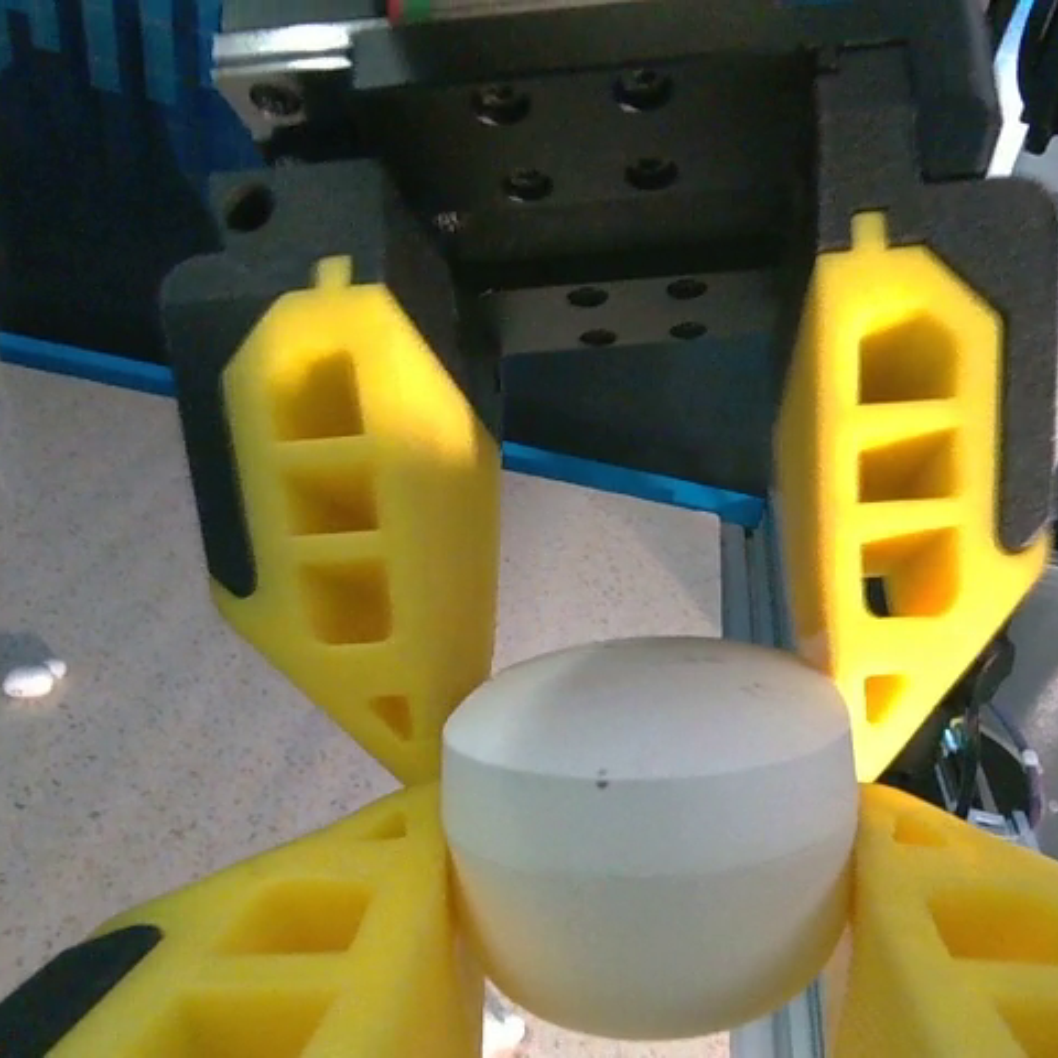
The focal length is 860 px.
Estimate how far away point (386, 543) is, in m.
0.097
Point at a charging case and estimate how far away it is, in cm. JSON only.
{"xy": [646, 926], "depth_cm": 6.5}
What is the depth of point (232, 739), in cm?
42.8
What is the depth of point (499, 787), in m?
0.069
